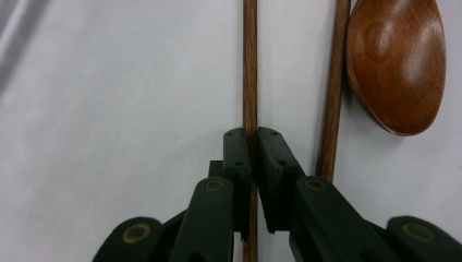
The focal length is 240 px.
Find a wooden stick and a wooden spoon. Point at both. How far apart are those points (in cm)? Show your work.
Wooden stick: pixel (336, 54), depth ~ 10.7 cm
Wooden spoon: pixel (394, 35), depth ~ 10.1 cm
Gap in the image plane ~ 2.4 cm
Depth gap = 10.7 - 10.1 = 0.6 cm
Distance = sqrt(gap in the image plane**2 + depth gap**2) = sqrt(2.4**2 + 0.6**2) = 2.5 cm
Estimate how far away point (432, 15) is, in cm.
9.6
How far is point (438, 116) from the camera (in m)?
0.110
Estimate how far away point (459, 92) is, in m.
0.110
